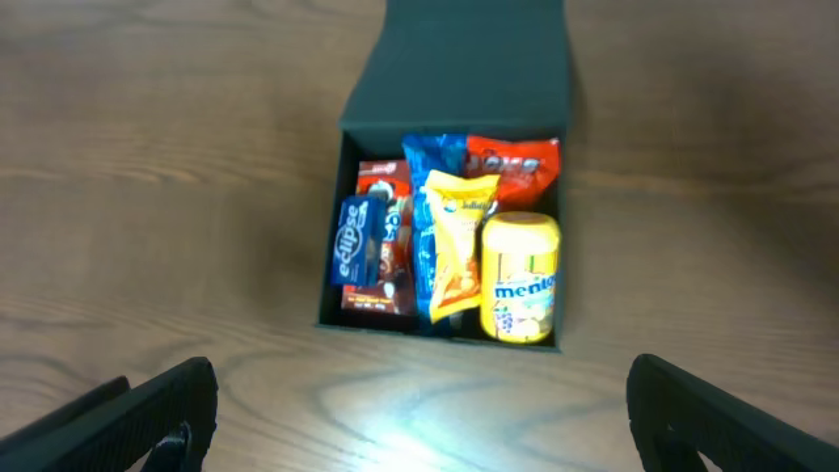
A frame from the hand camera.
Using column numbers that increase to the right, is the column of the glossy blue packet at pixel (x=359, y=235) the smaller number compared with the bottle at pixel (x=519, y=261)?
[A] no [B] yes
B
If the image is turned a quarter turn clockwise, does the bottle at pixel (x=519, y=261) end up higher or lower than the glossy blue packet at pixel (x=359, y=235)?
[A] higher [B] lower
B
